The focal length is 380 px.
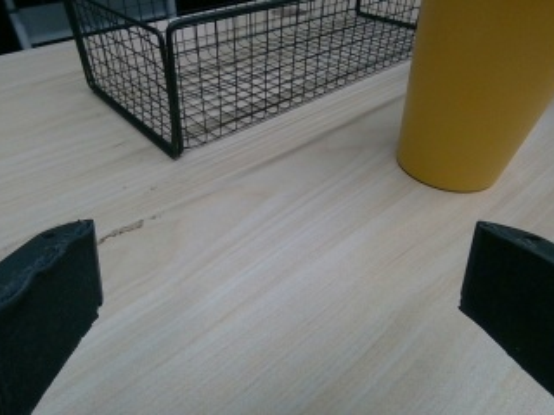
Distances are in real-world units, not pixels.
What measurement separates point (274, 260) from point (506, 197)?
13.9 cm

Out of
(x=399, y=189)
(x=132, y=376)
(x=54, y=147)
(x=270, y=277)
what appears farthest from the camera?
(x=54, y=147)

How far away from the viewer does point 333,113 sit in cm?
29.2

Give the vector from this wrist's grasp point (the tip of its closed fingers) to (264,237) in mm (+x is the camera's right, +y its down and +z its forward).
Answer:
(-7, 8, 76)

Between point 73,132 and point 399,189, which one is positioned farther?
point 73,132

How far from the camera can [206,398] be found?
12.9 centimetres

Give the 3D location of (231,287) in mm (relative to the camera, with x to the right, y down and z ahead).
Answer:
(-21, 36, 166)

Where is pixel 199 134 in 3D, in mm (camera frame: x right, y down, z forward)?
(-55, -52, 264)

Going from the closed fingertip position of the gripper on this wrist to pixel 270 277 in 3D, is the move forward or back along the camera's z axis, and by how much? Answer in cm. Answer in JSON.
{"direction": "forward", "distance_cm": 5.7}

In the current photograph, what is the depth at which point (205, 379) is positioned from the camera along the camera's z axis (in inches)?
5.29

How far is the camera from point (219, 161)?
0.240m

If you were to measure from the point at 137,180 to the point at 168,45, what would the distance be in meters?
0.079

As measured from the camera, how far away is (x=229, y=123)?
27.6cm

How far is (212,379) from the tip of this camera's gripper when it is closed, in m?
0.063

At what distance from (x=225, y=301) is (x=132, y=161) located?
12.7cm

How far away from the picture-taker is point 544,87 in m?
0.181

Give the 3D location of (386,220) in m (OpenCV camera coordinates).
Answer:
(0.057, 0.007, 0.202)

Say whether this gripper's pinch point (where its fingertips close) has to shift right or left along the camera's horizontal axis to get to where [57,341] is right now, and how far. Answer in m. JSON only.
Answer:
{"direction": "left", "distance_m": 0.042}

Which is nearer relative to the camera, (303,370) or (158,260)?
(303,370)

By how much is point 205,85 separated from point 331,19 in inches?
9.64

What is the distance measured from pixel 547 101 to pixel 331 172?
0.111 metres

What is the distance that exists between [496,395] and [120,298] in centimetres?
14.8

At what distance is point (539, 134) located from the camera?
274 millimetres

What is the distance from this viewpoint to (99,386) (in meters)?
0.130

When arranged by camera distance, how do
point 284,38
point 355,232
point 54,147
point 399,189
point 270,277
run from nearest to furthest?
point 270,277, point 355,232, point 399,189, point 54,147, point 284,38

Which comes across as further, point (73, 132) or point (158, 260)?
point (73, 132)

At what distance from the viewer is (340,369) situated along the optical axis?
14.0 centimetres
